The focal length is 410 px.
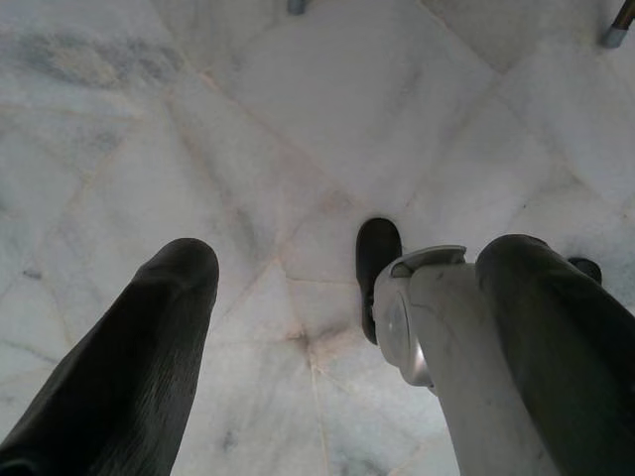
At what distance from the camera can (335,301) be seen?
0.604 metres

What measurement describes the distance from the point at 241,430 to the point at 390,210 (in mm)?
410

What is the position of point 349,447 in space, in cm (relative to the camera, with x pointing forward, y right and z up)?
(61.7, 4.4, -32.5)

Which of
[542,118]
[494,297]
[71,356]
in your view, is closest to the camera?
[71,356]

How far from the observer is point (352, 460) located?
0.619m

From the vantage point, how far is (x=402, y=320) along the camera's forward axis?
264 millimetres

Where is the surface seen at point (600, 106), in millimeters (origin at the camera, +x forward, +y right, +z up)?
(578, 404, 189)

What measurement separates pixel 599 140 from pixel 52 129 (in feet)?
2.677

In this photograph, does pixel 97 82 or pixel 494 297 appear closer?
pixel 494 297

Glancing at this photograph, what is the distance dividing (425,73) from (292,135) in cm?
21.1

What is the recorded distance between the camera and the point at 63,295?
627mm

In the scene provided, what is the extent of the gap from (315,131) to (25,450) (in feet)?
1.865

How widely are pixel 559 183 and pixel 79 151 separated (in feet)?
2.356

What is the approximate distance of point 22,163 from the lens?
2.017 ft

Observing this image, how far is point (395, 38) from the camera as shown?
578 mm

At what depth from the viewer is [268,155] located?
595 mm

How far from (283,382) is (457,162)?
42.1 cm

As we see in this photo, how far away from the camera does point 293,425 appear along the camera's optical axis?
24.40 inches

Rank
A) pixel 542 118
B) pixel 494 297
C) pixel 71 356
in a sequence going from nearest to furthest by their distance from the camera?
pixel 71 356, pixel 494 297, pixel 542 118

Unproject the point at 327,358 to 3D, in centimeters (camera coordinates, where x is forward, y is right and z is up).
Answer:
(61.0, 1.0, -18.4)

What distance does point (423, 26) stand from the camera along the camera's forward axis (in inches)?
22.67

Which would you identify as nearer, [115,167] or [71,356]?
[71,356]

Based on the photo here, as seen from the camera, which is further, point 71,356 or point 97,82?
point 97,82
